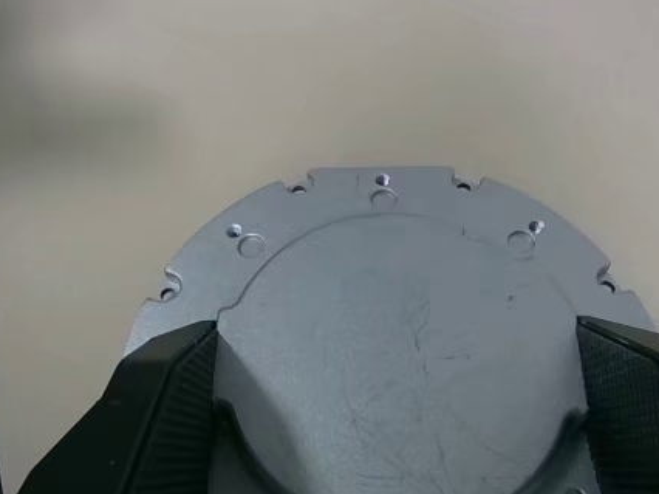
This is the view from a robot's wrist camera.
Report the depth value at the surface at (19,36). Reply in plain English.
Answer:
23 centimeters.
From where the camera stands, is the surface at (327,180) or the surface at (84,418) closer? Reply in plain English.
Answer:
Should be the surface at (84,418).
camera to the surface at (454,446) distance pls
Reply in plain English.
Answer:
About 9 centimeters.
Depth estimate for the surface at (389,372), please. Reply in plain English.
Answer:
That's 9 centimeters.
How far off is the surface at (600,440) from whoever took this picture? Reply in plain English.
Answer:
Depth: 9 centimeters.
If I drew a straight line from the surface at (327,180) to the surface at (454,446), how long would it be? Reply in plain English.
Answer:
Looks like 5 centimeters.
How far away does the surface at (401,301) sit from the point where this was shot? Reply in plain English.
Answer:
Around 10 centimeters.
